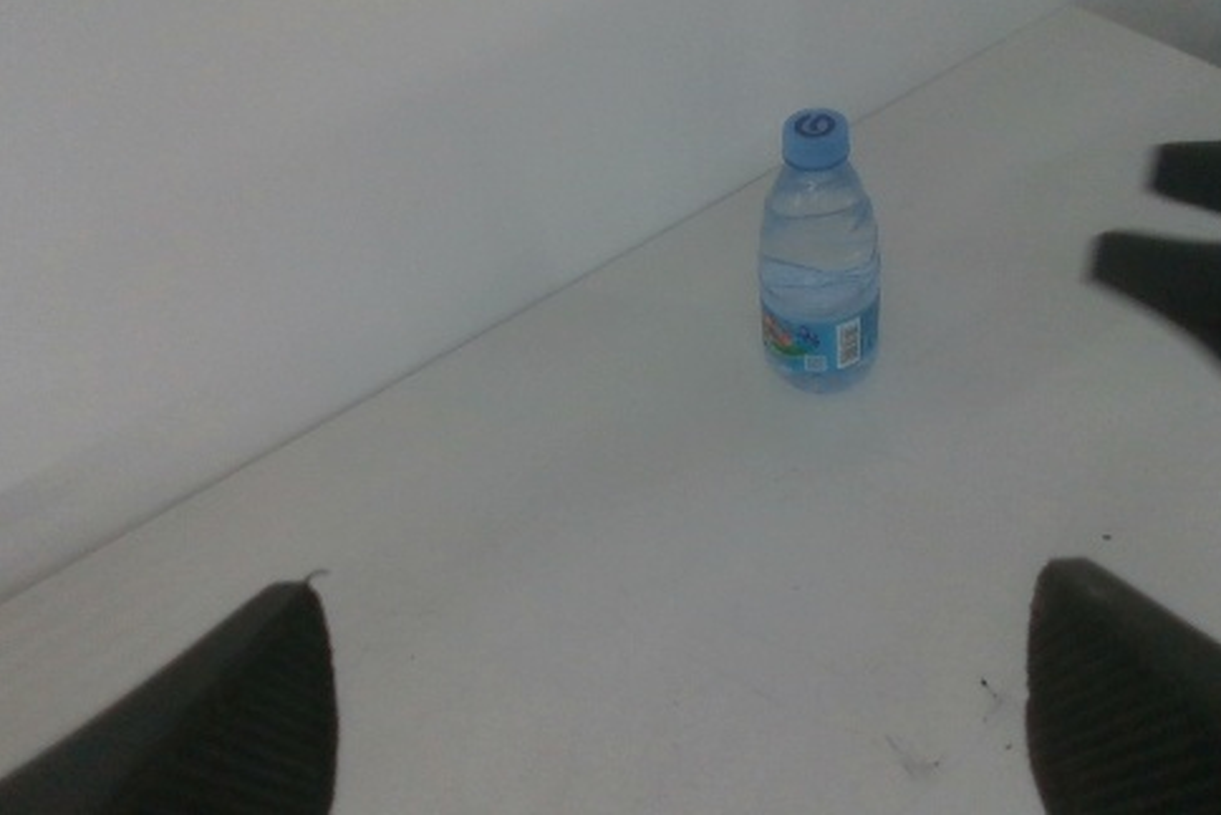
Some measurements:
How much is the width of the bottle at (821, 230)? Use a full sentence. The breadth of the bottle at (821, 230) is about 59 mm.
What is the distance between the camera and the bottle at (821, 230)? Use a full sentence. The photo places the bottle at (821, 230) at a depth of 561 mm.
